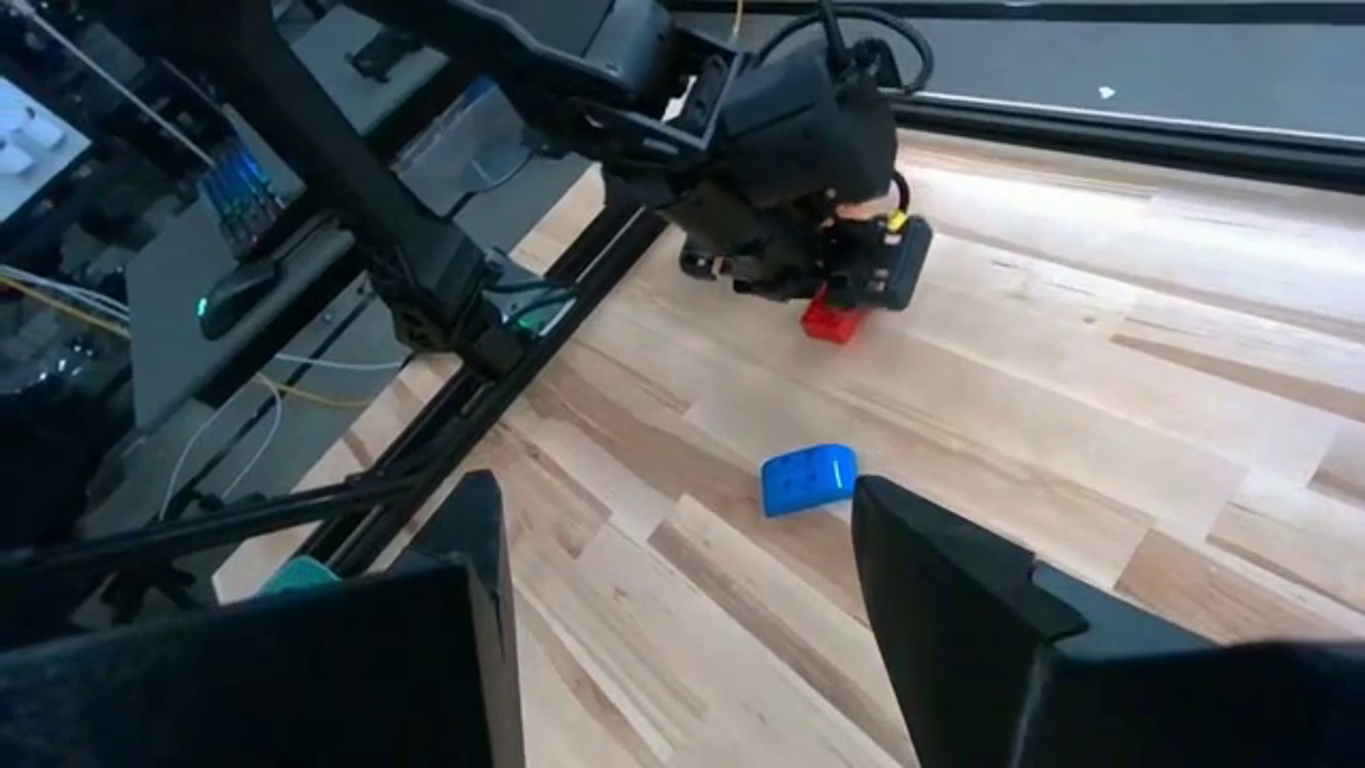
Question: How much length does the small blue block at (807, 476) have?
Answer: about 2.4 in

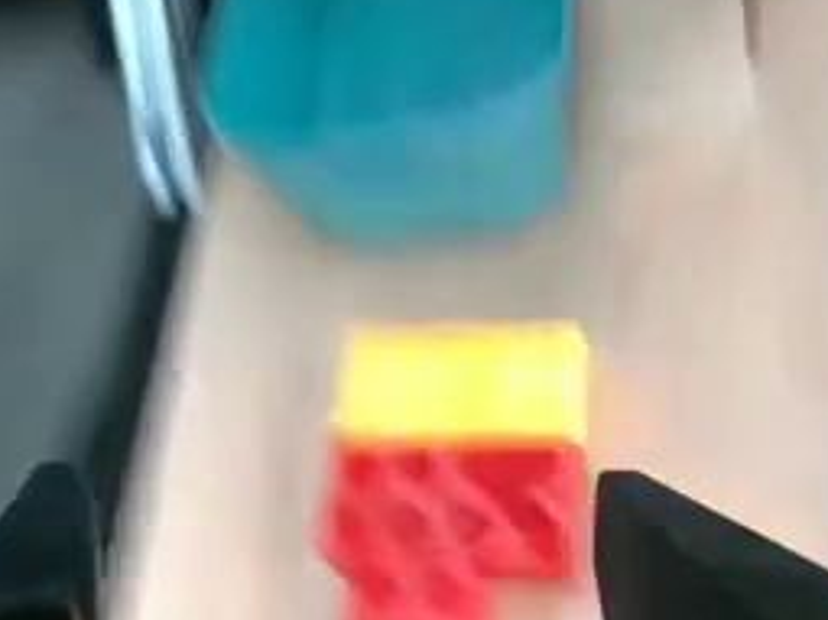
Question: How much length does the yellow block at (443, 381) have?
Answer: about 2.6 in

